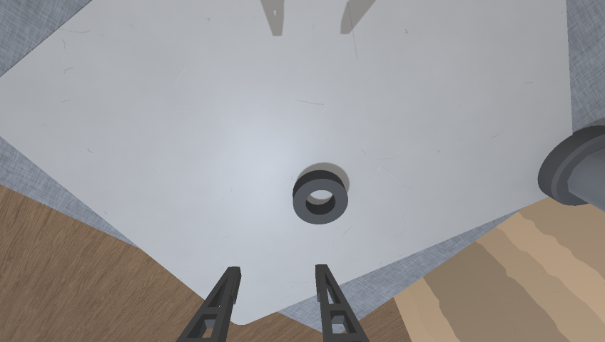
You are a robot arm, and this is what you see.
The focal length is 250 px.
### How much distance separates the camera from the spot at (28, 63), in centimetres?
About 21.0 centimetres from the camera.

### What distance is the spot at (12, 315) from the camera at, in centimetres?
Around 175.2 centimetres.

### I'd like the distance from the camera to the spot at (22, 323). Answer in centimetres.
179.6 centimetres or so.

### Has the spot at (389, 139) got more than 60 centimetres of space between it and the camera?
no

